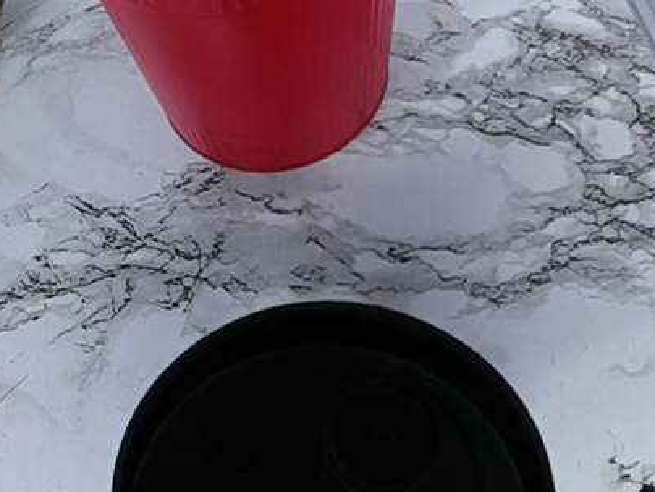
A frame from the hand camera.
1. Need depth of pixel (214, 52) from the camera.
15.0 centimetres.
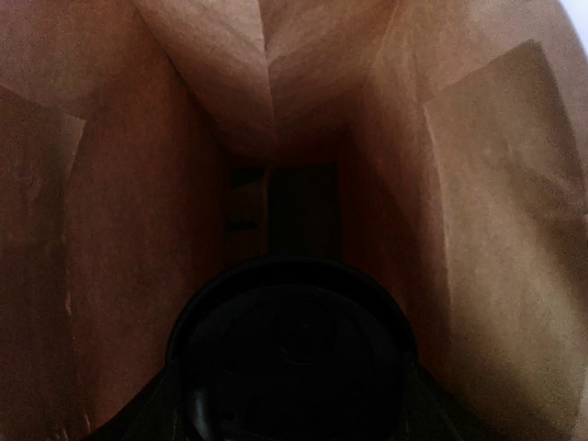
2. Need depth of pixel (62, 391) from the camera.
6.3 centimetres.
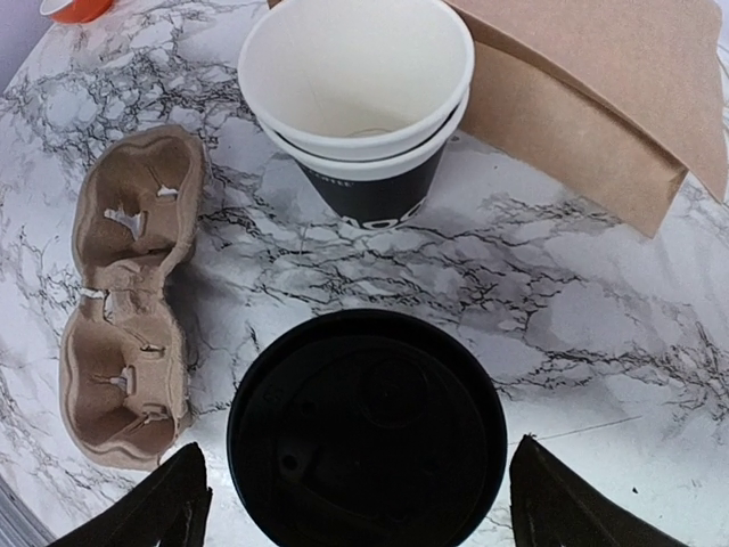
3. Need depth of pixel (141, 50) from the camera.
31.8 centimetres.
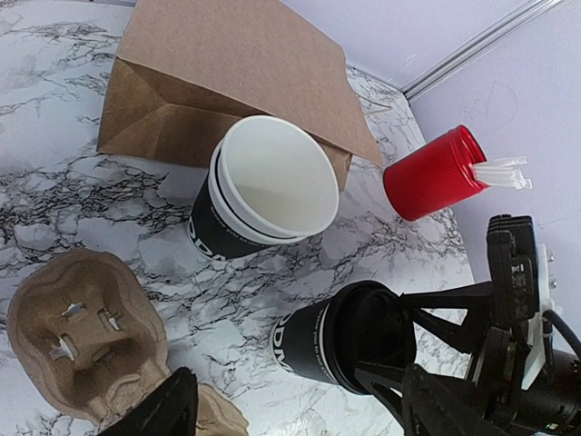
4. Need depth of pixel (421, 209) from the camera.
46.8 centimetres.
